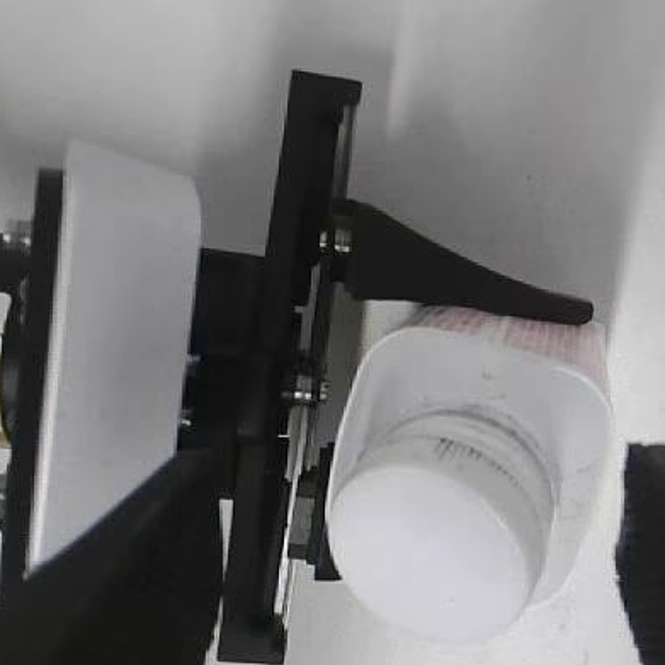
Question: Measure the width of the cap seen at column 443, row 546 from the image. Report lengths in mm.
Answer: 37

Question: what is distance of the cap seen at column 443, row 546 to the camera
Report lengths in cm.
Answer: 14.4

